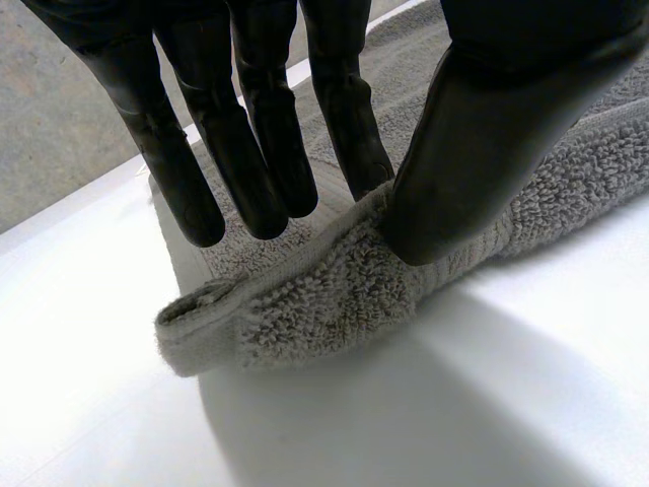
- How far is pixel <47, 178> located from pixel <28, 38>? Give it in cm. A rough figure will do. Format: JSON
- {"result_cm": 18}
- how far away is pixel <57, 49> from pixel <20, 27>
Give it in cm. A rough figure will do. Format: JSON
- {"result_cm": 4}
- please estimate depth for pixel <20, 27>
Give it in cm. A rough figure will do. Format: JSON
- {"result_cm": 49}
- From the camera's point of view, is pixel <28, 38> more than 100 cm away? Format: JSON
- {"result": false}
